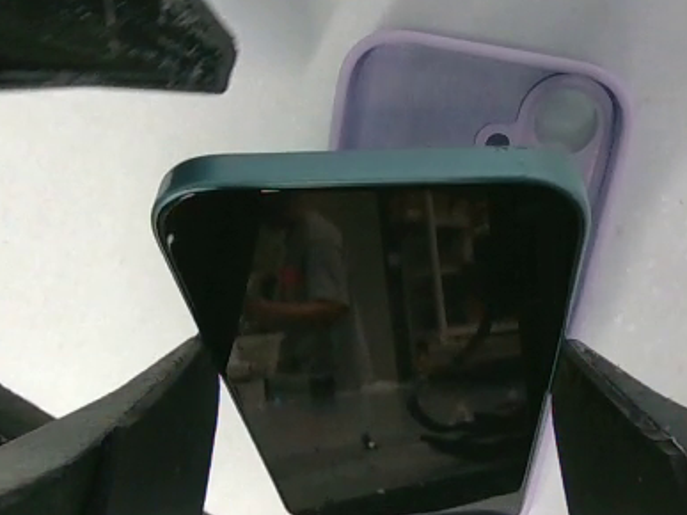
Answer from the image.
Question: Find the difference in distance from the camera, the spot at pixel (x=643, y=263) versus the spot at pixel (x=597, y=418). Use a full sentence.
Answer: Relative to the spot at pixel (x=597, y=418), the spot at pixel (x=643, y=263) is further back by 8.0cm.

Question: Is the spot at pixel (x=551, y=66) set back farther from the camera than the spot at pixel (x=100, y=7)? Yes or no?
Answer: Yes.

Question: quick q: the spot at pixel (x=686, y=258) under 30cm from the cam? Yes or no?
Answer: Yes.

Question: Work out how far the spot at pixel (x=73, y=251) is from the camera's viewpoint. Use a full sentence.
Answer: In camera coordinates, the spot at pixel (x=73, y=251) has a depth of 22.5cm.

